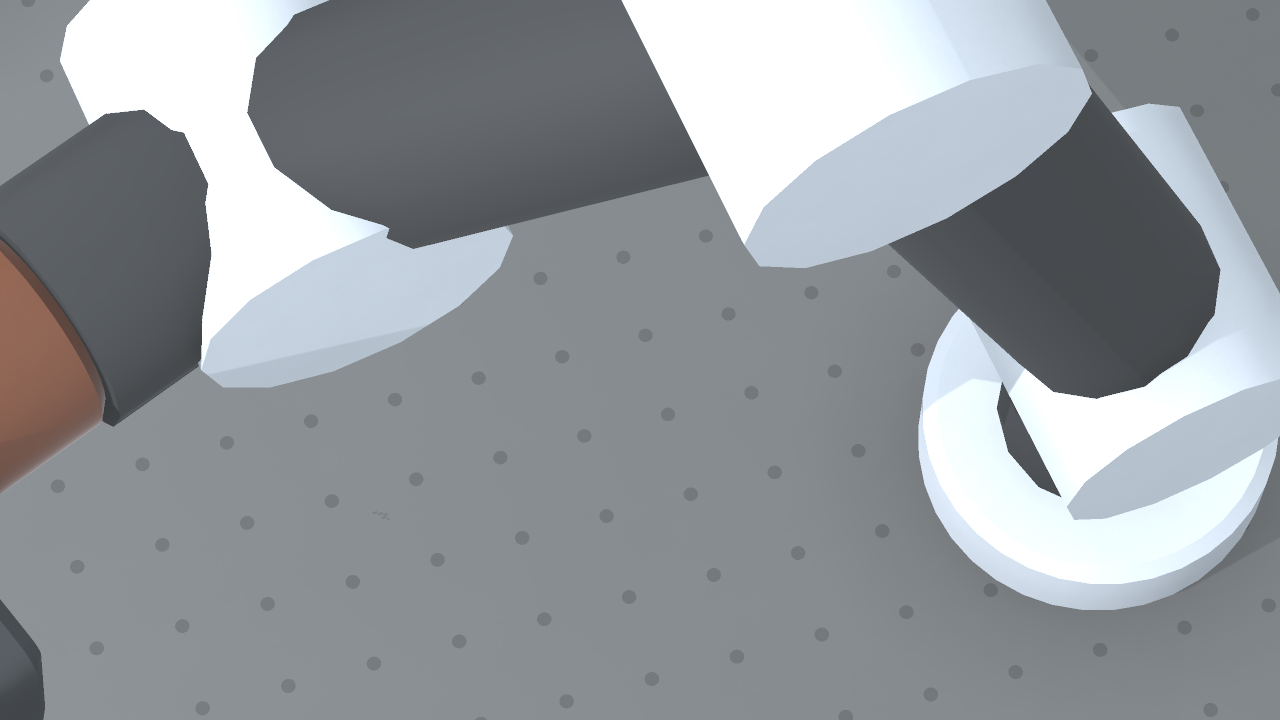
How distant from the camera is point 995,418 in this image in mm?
1368

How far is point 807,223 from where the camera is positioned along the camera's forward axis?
969 millimetres

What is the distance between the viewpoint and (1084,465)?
1258mm

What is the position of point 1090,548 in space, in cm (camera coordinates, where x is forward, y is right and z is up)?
(135.5, 12.7, -5.3)

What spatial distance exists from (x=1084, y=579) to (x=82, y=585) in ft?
0.94

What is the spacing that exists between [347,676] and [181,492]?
7.4cm

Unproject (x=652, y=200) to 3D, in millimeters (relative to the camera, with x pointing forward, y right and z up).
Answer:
(1427, 4, 47)

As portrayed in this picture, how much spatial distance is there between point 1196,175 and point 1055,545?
0.13 metres

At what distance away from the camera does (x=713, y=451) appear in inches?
55.20

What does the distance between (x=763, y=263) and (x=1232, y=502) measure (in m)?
0.41

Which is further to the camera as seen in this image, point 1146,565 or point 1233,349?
point 1146,565

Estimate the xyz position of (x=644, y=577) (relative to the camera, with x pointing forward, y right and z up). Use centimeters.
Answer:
(139.0, 0.1, -6.3)

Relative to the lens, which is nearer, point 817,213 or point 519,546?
point 817,213

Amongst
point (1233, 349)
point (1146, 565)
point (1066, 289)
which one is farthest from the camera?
point (1146, 565)

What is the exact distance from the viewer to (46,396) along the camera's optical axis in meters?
1.07

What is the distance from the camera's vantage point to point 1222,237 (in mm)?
1267

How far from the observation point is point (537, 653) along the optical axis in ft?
4.54

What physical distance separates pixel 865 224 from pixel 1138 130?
30.0 cm

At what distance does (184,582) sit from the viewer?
1.39 metres

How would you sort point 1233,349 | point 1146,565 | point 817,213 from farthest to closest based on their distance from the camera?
point 1146,565, point 1233,349, point 817,213

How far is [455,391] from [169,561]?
3.81 inches

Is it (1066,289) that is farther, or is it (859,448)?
(859,448)

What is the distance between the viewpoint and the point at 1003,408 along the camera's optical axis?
1355 millimetres
